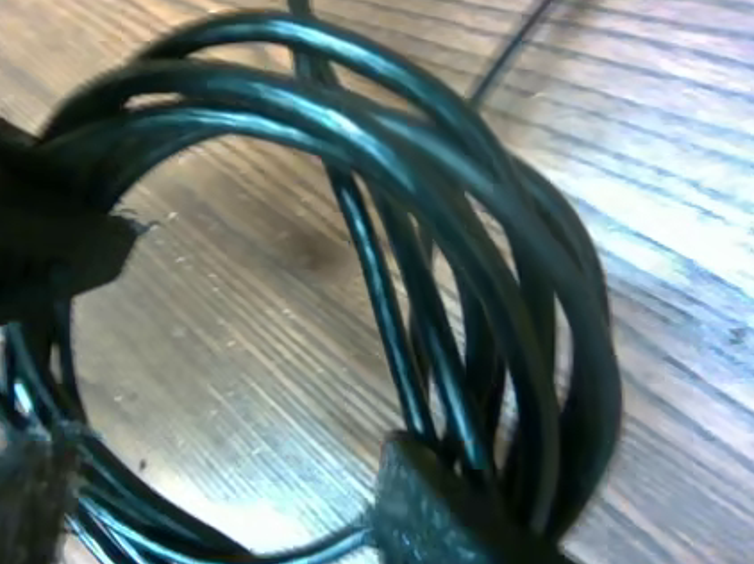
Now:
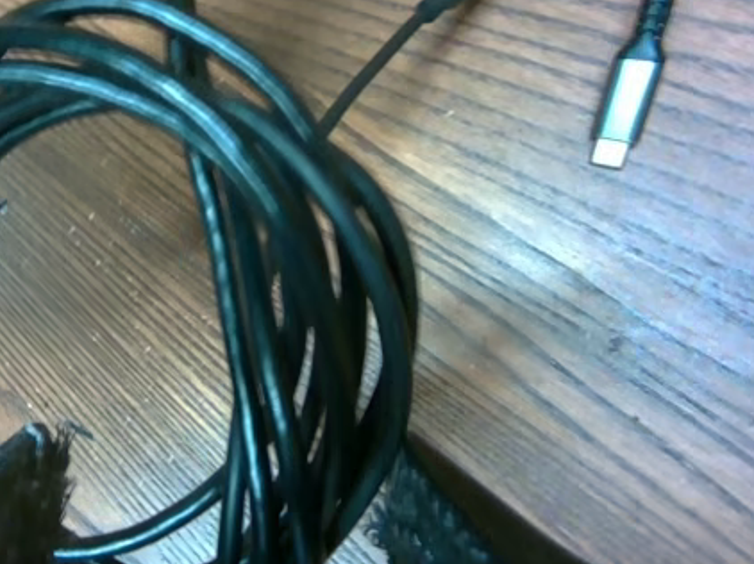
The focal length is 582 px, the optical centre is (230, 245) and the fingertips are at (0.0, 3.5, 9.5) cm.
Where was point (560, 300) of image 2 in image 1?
[670, 289]
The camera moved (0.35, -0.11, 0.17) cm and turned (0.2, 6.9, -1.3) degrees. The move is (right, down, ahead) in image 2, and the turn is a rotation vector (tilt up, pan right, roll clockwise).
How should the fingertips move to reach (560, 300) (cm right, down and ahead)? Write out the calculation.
Same point in image 1: (670, 289)
Lens distortion: small
Without the rotation = (670, 289) rotated by (-0.2, -6.9, 1.3) degrees = (568, 296)
Parallax in x = 568 − 560 = 8 px, too small to triangulate
Depth by eye ≈ 15.7 cm
Right of the camera = (x − centre x) × depth / focal length = (560 − 230) × 15.7 / 582 = 8.9 cm
Down from the camera = (y − centre y) × depth / focal length = (300 − 245) × 15.7 / 582 = 1.5 cm
From the fingertips = (right, down, depth) − fingertips = (8.9, 1.5, 15.7) − (0.0, 3.5, 9.5) = (8.9, -2.0, 6.2) cm
Between the fingers? no
